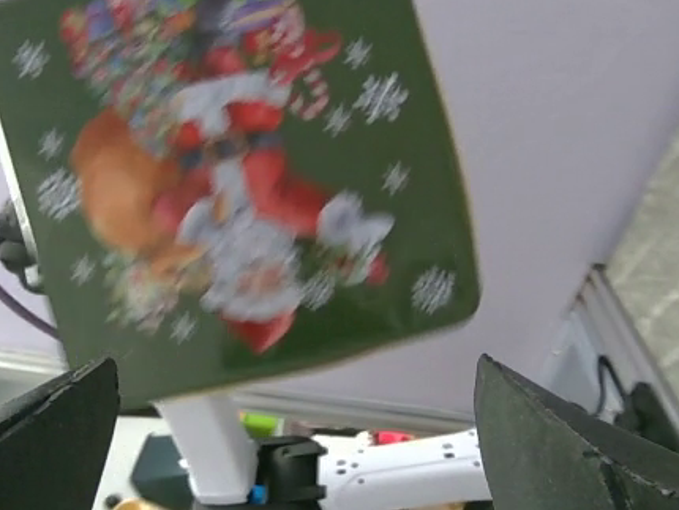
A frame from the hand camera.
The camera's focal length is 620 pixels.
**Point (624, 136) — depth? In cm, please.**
71.1 cm

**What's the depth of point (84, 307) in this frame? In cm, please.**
24.1 cm

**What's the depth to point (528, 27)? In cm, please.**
65.2 cm

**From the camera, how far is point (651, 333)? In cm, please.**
66.2 cm

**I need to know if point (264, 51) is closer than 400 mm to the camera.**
yep

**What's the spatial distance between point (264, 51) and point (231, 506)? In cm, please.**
47.3 cm

